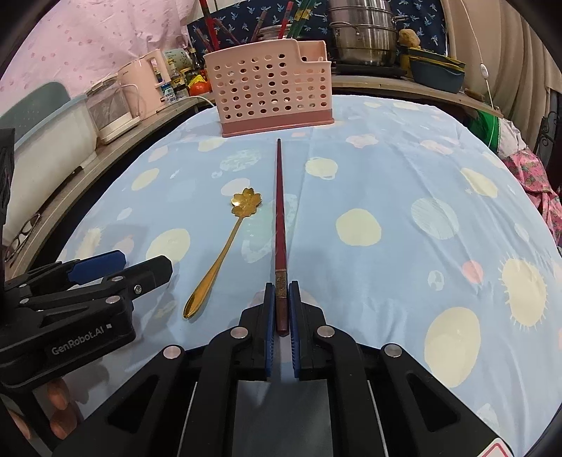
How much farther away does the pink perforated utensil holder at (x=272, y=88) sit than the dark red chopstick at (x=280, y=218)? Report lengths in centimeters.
10.1cm
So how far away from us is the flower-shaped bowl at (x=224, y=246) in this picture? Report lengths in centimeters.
16.1cm
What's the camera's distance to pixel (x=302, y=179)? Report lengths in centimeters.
20.2cm
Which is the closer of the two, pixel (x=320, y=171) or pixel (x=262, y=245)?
pixel (x=262, y=245)
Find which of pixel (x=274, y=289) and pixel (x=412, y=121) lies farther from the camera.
pixel (x=412, y=121)
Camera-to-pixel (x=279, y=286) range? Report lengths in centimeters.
12.5cm
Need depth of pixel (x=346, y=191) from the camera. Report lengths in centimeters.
18.1cm
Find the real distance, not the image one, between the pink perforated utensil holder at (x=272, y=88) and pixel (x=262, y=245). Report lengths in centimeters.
24.7cm
